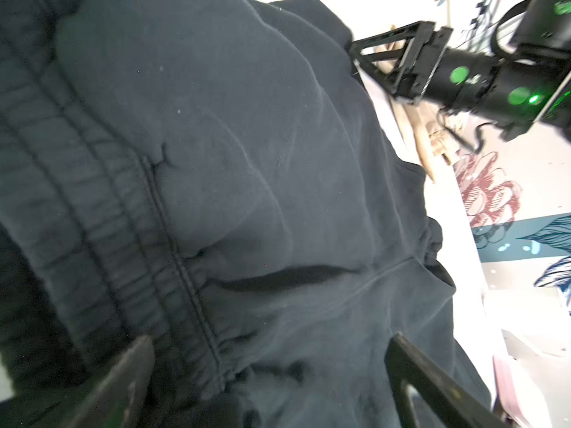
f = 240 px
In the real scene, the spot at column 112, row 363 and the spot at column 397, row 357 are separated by 3.8 inches, point to point.
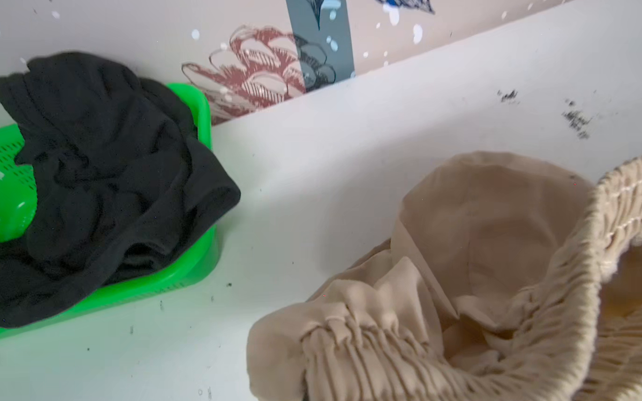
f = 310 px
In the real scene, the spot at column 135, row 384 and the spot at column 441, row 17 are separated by 25.2 inches, point to point.
